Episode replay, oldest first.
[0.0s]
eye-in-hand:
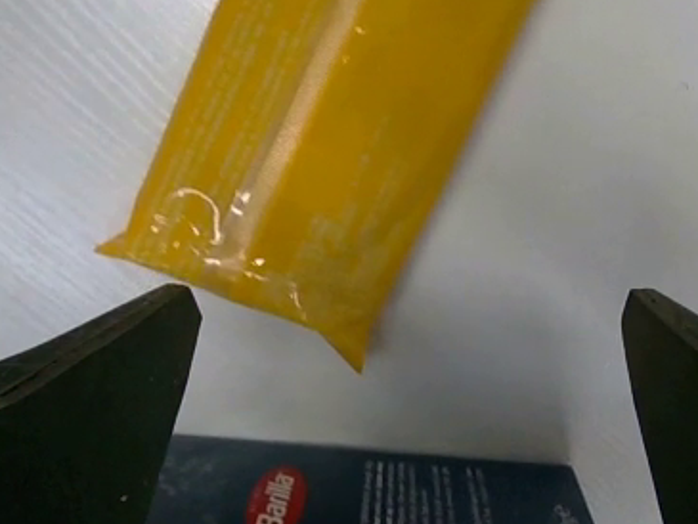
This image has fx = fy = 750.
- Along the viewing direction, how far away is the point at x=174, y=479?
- 24.1 cm
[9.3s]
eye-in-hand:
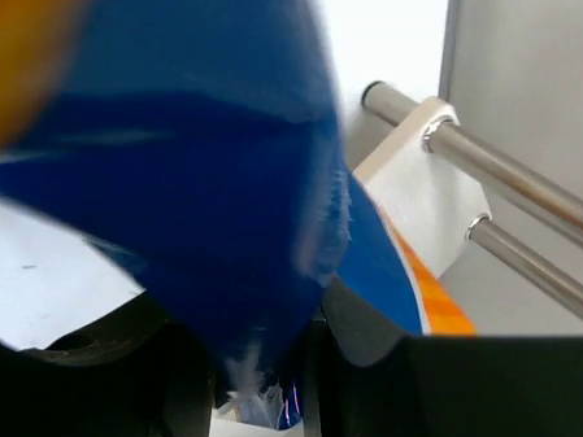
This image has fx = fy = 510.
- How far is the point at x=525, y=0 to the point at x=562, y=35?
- 3.9 cm
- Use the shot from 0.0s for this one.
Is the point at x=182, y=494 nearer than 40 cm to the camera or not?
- yes
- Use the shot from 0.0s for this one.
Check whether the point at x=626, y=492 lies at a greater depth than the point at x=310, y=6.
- yes
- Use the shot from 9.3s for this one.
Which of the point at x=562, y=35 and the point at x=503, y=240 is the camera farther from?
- the point at x=503, y=240
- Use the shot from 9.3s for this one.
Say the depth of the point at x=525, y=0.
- 37.7 cm
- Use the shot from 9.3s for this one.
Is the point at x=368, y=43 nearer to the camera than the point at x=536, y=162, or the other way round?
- the point at x=368, y=43
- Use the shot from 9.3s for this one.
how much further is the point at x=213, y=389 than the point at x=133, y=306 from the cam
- 2.8 cm
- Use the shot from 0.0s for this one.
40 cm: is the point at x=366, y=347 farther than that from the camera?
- no
